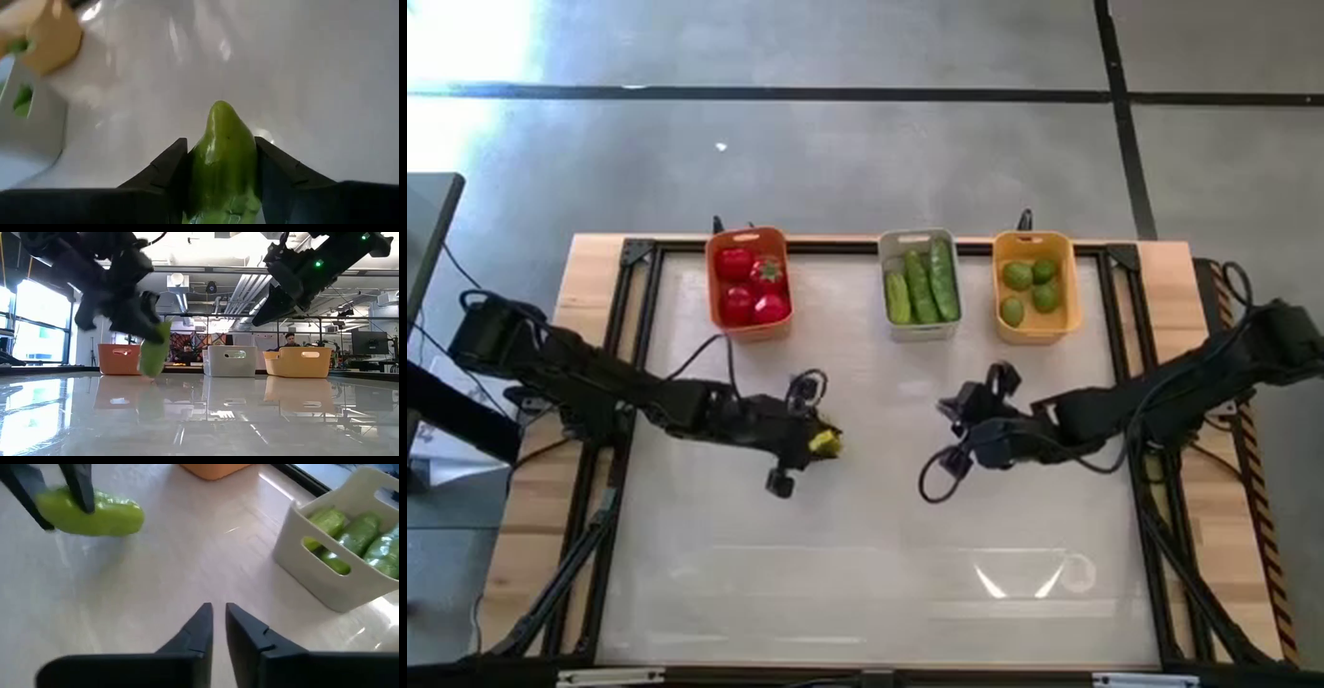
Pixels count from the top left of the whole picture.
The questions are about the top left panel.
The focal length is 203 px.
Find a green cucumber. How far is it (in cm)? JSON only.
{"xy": [222, 162], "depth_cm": 7.7}
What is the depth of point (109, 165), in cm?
21.4
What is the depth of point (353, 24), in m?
0.18
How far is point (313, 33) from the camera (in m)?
0.19
